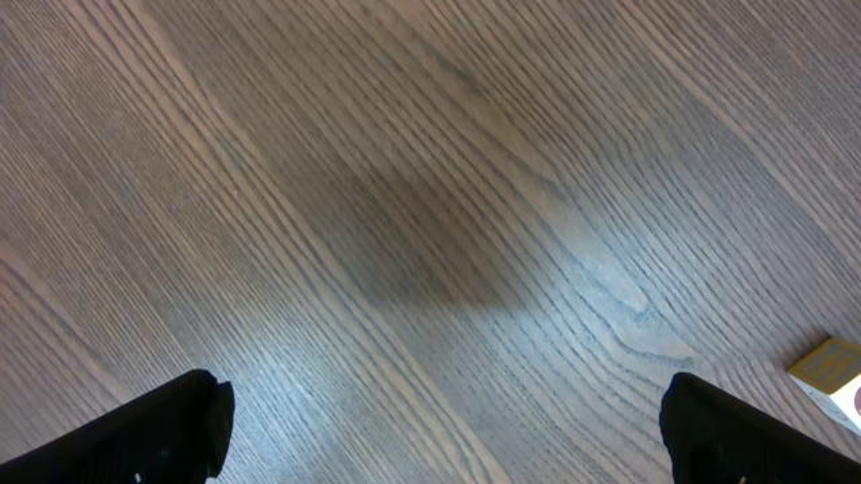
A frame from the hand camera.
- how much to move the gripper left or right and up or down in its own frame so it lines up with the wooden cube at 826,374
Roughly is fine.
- It's 19 cm right and 8 cm down in the gripper's frame.
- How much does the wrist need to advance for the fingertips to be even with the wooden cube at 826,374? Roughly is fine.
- Roughly 9 cm ahead of the tips.
